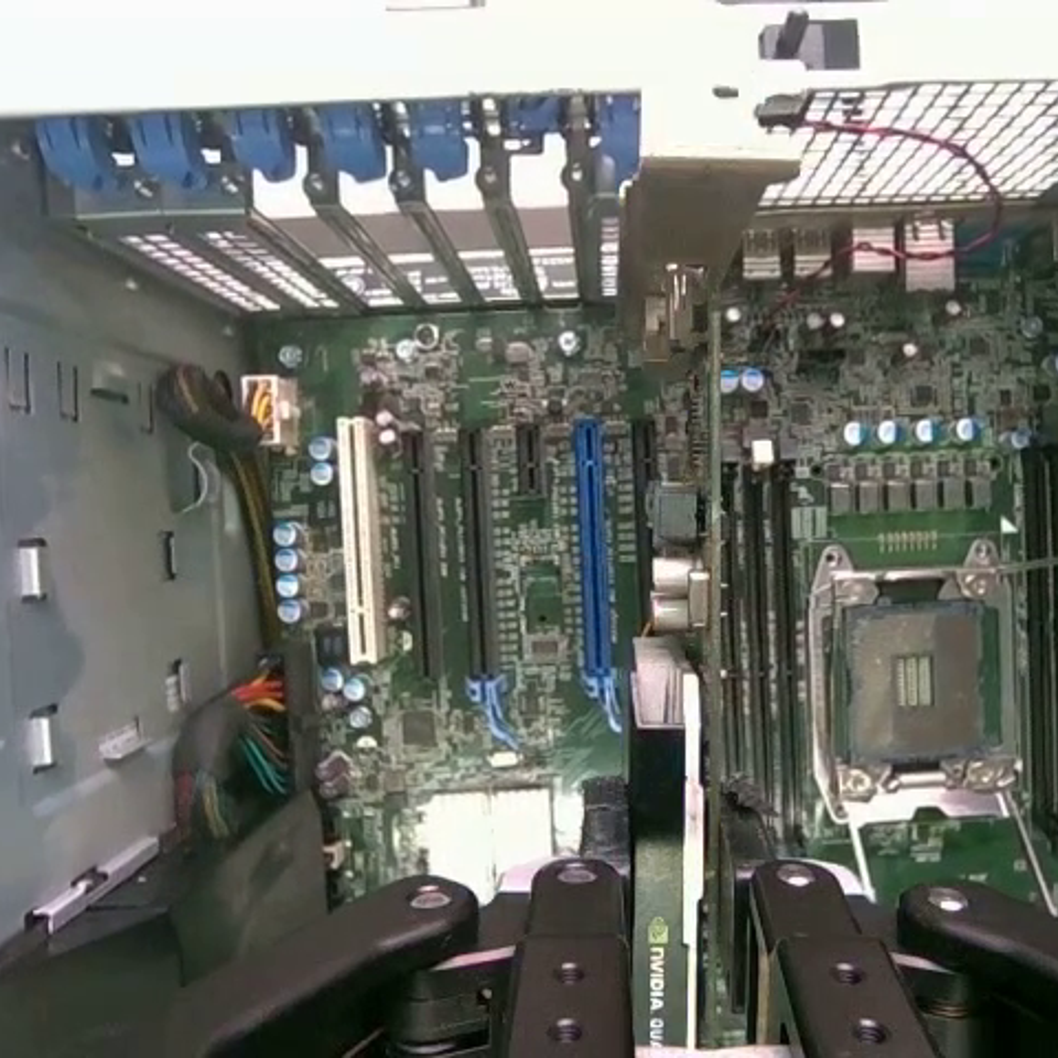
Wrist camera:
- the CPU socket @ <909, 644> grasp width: 0.076 m
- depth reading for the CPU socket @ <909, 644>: 0.319 m
